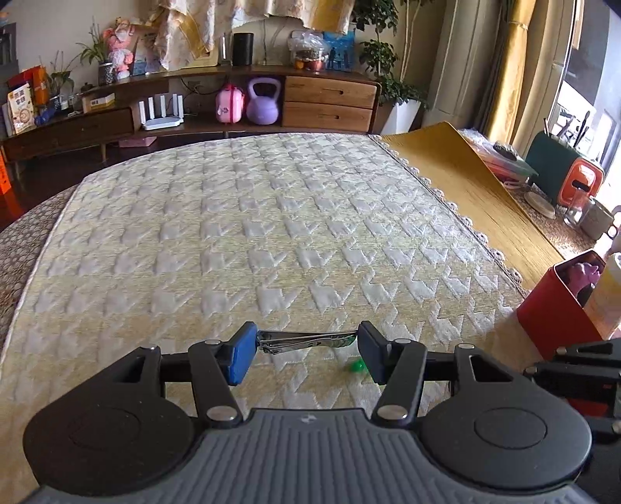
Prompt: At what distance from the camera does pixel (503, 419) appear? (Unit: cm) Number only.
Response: 4.8

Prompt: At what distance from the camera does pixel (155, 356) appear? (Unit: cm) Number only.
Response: 8.5

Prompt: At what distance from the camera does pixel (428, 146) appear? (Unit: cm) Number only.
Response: 51.7

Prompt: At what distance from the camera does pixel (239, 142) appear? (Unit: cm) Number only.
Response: 45.0

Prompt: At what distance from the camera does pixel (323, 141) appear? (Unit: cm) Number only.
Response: 48.8

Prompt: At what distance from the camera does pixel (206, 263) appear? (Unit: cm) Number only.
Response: 24.6

